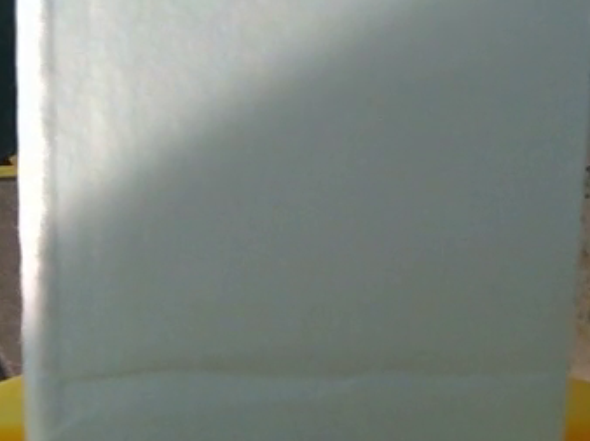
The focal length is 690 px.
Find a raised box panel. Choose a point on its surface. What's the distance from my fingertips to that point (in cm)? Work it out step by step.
Where the fingertips would meet: at (285, 382), depth: about 9.3 cm
Raised box panel: at (301, 53), depth: about 5.0 cm
Forward = object depth - fingertip depth = 5.0 - 9.3 = -4.3 cm
Right of the fingertips: about 0.1 cm
Down from the fingertips: about -4.0 cm
Total distance = sqrt(forward^2 + right^2 + down^2) = sqrt((-4.3)^2 + 0.1^2 + (-4.0)^2) = 5.9 cm
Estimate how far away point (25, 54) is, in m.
0.05
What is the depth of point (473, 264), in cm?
5.3
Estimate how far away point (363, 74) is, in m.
0.05
